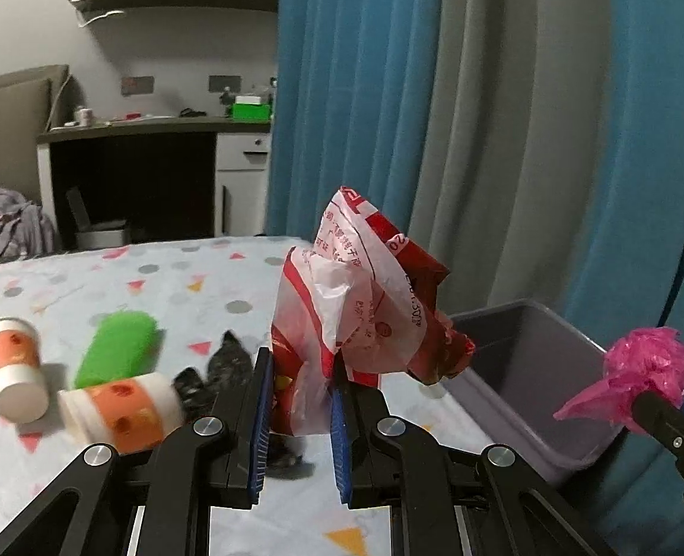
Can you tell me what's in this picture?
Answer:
A gripper holds a crumpled red and white wrapper above a patterned cloth with paper cups, a green sponge-like object and crumpled black plastic, with a grey bin, curtains and a desk beyond.
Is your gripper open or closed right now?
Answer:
It is partly closed, with the jaws pinching a crumpled wrapper.
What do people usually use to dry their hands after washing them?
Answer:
A towel
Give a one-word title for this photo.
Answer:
Tidying
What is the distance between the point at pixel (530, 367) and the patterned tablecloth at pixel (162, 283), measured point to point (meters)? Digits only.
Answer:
0.549
